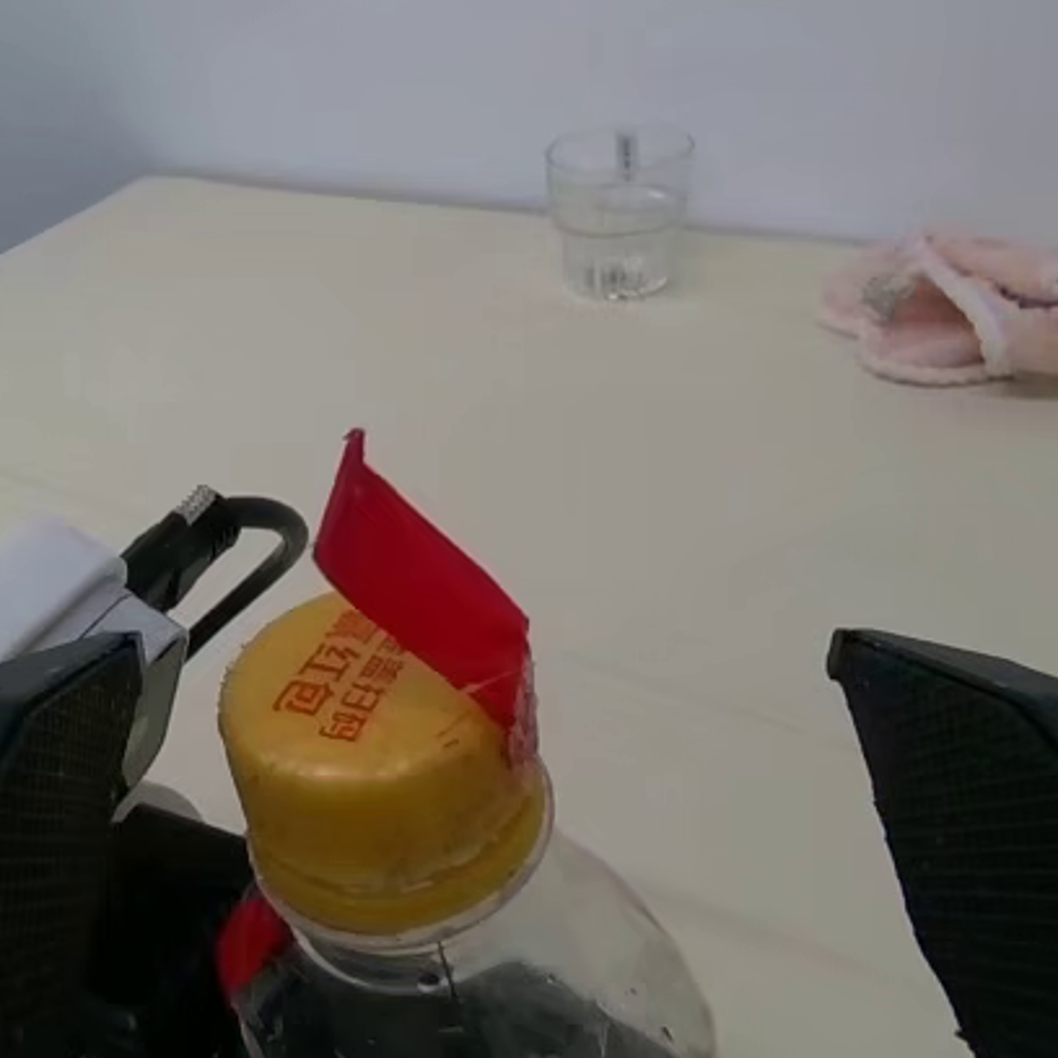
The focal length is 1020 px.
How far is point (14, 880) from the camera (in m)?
0.070
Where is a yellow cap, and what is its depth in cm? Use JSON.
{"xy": [392, 820], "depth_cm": 9.0}
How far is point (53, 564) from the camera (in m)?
0.135
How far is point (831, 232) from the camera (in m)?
0.636
